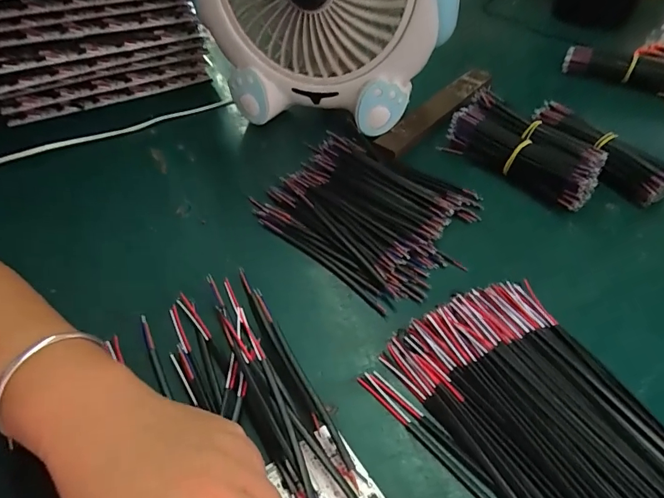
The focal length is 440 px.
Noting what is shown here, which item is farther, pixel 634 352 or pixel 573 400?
pixel 634 352

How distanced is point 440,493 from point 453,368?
73mm

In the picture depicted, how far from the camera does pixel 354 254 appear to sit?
36.0cm

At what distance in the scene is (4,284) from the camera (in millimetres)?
262

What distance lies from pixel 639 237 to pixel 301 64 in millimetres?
374

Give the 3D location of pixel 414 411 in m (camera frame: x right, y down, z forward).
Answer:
(0.053, 0.105, 0.282)

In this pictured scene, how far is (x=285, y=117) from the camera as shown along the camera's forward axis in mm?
509

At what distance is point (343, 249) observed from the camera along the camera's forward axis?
1.199 ft

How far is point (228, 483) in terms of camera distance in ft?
0.655

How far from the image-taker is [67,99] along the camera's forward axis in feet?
1.714

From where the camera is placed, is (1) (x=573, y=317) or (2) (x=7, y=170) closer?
(1) (x=573, y=317)

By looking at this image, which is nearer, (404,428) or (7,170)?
(404,428)

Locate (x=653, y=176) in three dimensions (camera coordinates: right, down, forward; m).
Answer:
(0.284, -0.064, 0.386)

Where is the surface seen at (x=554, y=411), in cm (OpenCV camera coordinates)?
(13.3, 9.7, 26.2)

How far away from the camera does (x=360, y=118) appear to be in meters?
0.454

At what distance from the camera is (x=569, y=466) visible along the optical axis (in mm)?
246

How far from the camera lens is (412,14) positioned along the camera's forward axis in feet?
1.257

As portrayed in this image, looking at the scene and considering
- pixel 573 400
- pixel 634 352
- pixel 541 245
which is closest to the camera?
pixel 573 400

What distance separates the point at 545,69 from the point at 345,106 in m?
0.301

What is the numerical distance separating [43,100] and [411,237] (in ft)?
1.507

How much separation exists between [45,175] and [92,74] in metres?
0.148

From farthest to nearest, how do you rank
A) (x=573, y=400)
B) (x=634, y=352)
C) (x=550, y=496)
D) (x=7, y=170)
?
(x=7, y=170)
(x=634, y=352)
(x=573, y=400)
(x=550, y=496)

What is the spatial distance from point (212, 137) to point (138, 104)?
0.131 metres
